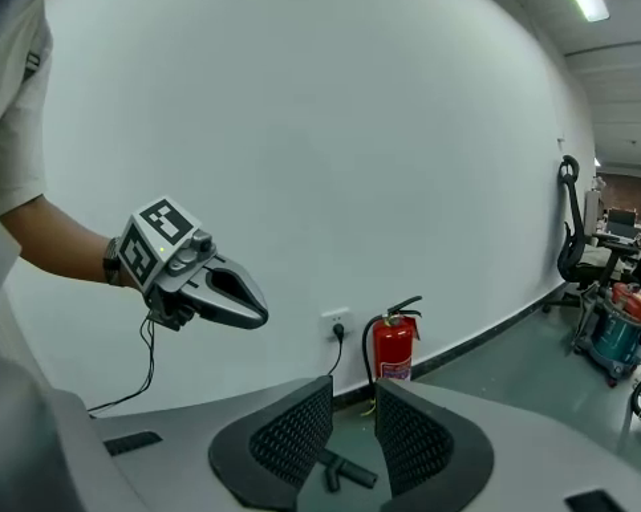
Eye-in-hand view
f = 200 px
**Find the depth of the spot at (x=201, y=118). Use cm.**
43.1 cm.

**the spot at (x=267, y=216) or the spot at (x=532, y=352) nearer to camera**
The spot at (x=267, y=216).

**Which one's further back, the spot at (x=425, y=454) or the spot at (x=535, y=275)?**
The spot at (x=535, y=275).

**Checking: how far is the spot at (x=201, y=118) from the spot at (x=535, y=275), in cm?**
187.6 cm.

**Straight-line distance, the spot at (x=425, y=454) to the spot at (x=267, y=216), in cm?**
52.8 cm.

